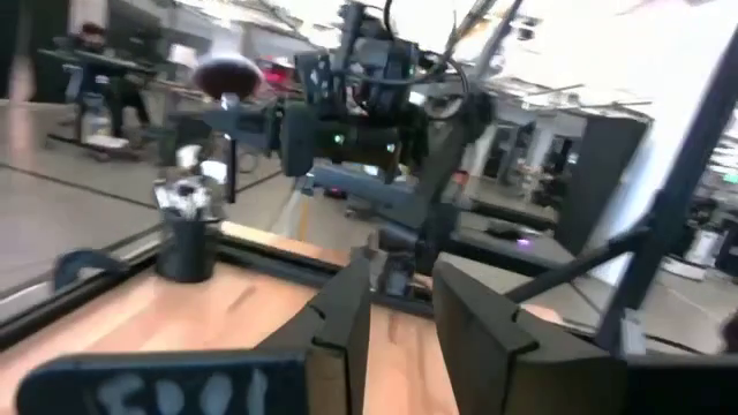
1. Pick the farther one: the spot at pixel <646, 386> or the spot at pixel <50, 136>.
the spot at pixel <50, 136>
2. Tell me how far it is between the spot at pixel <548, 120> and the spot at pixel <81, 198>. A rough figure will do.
15 ft
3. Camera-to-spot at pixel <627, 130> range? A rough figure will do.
11 ft
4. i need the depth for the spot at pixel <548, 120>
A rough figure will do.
14 ft
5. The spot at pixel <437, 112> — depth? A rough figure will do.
2 ft
